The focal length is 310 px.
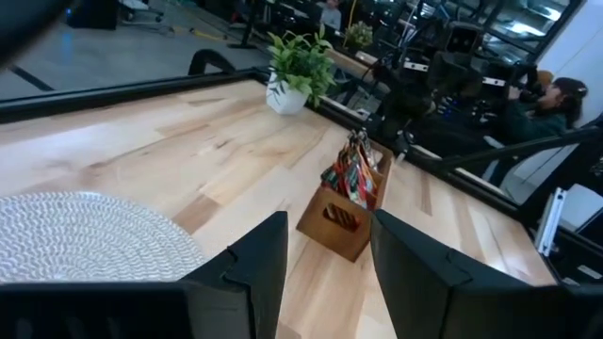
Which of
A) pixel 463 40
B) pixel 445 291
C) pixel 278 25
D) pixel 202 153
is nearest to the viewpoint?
pixel 445 291

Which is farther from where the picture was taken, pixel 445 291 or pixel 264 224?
pixel 264 224

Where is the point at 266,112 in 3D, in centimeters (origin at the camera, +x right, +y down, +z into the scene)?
(-7.5, -12.2, 62.2)

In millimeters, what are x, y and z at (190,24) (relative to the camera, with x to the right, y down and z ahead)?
(-1510, -1997, 4072)

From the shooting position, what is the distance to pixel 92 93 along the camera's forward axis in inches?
15.11

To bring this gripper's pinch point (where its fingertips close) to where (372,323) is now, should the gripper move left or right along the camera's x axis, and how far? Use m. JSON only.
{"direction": "right", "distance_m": 0.055}

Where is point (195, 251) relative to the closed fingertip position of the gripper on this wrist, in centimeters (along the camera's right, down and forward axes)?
(-10.4, 5.0, 15.6)

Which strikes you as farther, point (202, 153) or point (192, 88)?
point (192, 88)

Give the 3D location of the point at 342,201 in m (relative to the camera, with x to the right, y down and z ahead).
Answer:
(0.042, 0.032, 0.331)

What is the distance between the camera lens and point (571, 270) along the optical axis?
0.693 meters

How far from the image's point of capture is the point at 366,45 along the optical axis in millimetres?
2079

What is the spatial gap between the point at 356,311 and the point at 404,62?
41.7 centimetres

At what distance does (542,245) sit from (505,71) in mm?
369

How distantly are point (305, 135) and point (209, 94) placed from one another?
200 mm

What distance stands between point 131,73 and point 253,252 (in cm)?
285.8

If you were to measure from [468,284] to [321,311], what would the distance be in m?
0.242

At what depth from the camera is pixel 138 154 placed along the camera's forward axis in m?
0.352

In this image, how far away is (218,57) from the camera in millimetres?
662

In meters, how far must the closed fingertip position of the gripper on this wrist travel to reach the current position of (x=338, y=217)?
0.231

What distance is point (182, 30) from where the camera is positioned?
394.8 centimetres

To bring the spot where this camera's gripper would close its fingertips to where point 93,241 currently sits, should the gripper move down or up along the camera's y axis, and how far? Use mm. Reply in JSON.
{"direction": "down", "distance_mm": 34}

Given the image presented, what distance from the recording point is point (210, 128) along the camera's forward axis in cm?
47.4

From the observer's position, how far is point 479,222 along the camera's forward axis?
59.6cm

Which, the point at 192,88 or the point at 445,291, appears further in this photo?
the point at 192,88

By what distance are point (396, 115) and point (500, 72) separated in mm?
227

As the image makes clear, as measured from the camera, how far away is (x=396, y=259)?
8.3 cm

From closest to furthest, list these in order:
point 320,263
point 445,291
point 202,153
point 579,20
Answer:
1. point 445,291
2. point 320,263
3. point 202,153
4. point 579,20
